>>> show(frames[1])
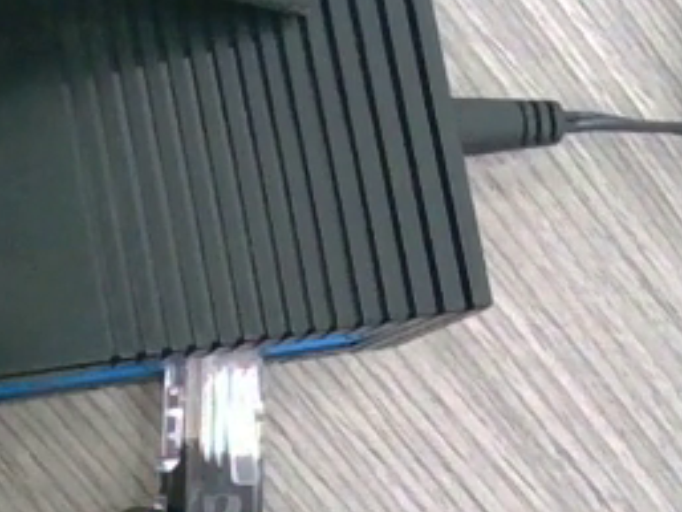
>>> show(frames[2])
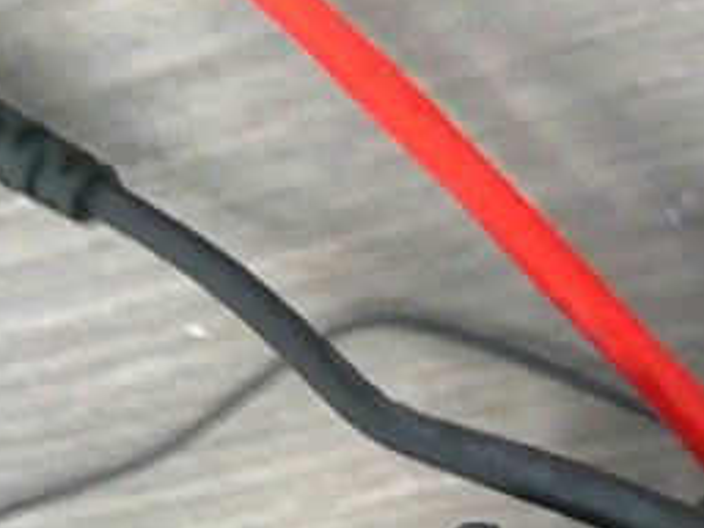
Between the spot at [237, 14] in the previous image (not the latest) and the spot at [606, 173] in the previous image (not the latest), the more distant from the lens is the spot at [606, 173] in the previous image (not the latest).
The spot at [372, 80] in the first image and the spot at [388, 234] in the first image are 19 millimetres apart.
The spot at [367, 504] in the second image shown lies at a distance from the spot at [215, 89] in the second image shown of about 61 millimetres.
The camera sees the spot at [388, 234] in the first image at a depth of 141 millimetres.
